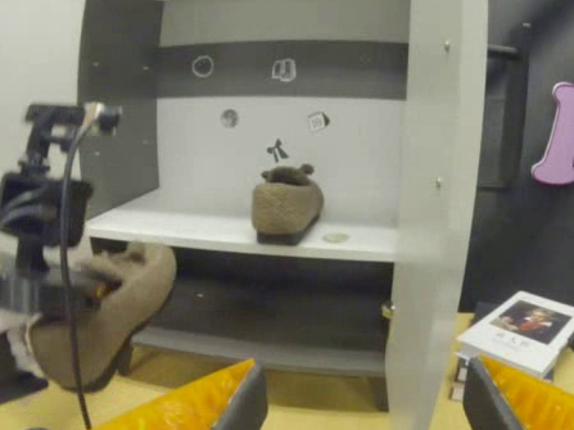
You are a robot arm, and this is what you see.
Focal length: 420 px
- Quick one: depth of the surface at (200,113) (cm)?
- 77.3cm
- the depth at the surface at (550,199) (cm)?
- 88.3cm
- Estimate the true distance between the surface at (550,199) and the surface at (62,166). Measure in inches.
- 41.4in
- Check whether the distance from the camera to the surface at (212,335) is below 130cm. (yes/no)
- yes
